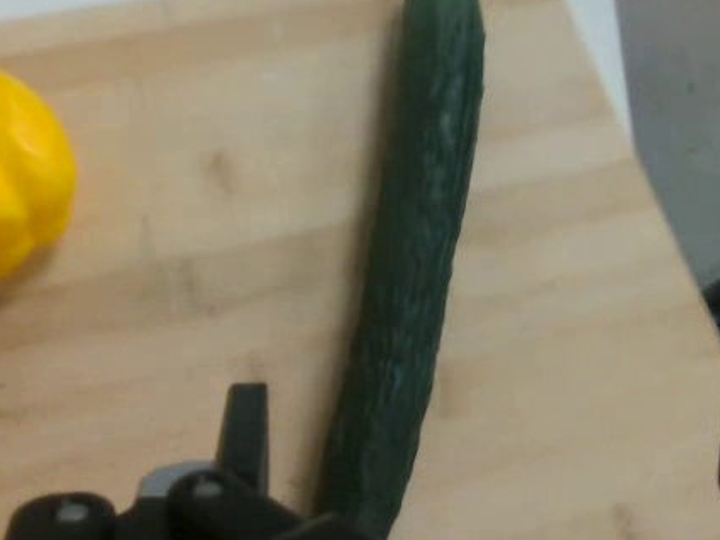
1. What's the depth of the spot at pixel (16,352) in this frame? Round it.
Roughly 16 in
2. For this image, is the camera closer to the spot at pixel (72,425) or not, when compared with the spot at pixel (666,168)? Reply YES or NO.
YES
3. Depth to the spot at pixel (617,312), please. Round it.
Roughly 18 in
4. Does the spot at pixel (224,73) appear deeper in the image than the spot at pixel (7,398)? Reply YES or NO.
YES
